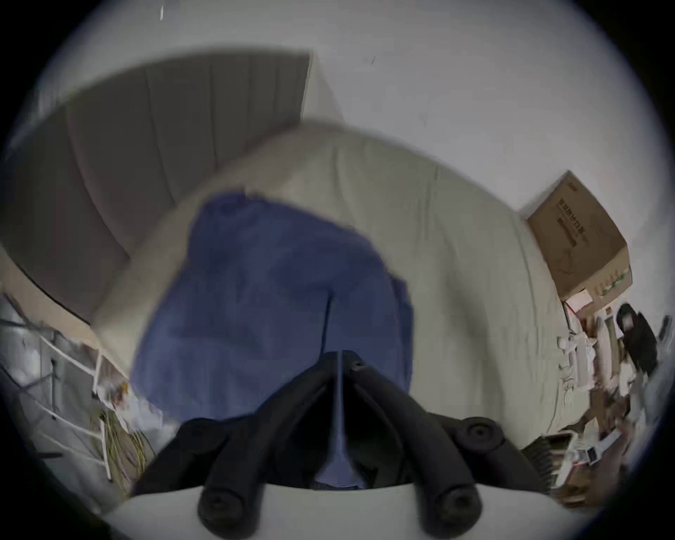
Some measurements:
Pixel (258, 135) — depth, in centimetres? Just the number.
53.6
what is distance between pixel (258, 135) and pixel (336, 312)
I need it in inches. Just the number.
24.9
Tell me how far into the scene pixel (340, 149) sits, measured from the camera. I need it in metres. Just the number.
0.606
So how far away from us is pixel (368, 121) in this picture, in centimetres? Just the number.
79.9
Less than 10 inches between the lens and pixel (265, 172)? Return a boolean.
False
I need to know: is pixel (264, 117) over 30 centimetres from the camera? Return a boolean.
True
